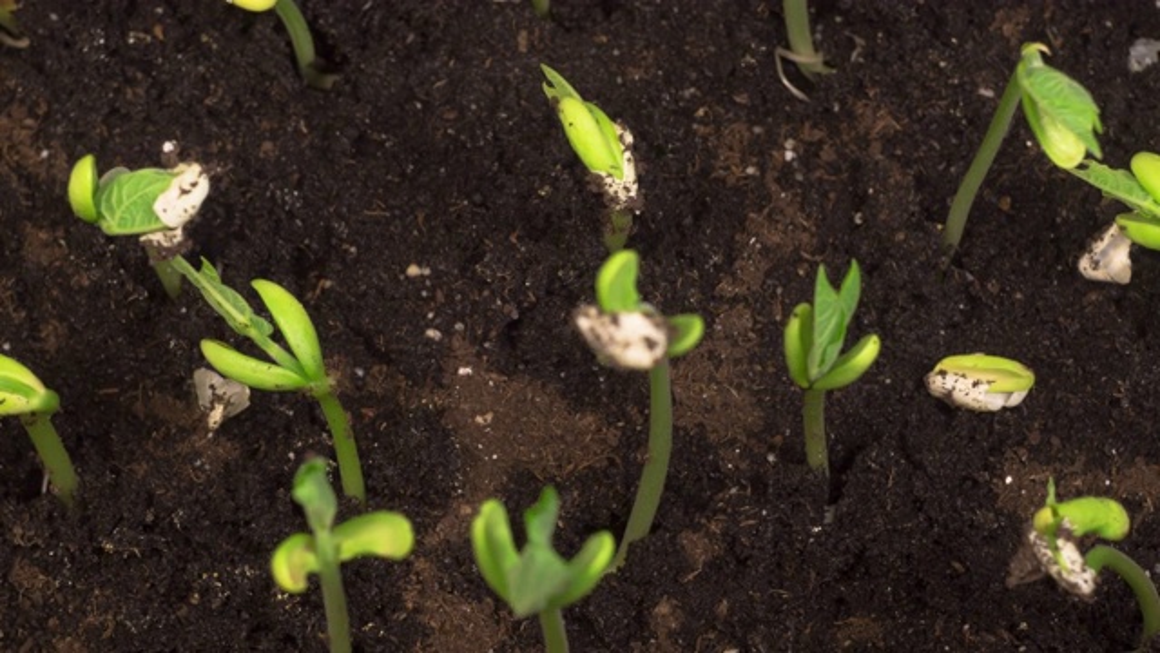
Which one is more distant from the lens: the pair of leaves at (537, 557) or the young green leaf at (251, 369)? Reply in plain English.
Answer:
The more distant is the young green leaf.
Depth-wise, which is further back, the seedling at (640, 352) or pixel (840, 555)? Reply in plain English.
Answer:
It's pixel (840, 555).
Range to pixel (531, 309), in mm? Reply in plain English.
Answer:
Roughly 445 mm.
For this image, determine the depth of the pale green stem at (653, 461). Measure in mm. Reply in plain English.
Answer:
Depth: 403 mm.
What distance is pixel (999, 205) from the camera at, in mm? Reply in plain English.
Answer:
Roughly 460 mm.
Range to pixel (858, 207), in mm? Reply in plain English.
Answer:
Close to 457 mm.
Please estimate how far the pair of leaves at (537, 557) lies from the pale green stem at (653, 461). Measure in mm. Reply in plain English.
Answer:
Roughly 77 mm.
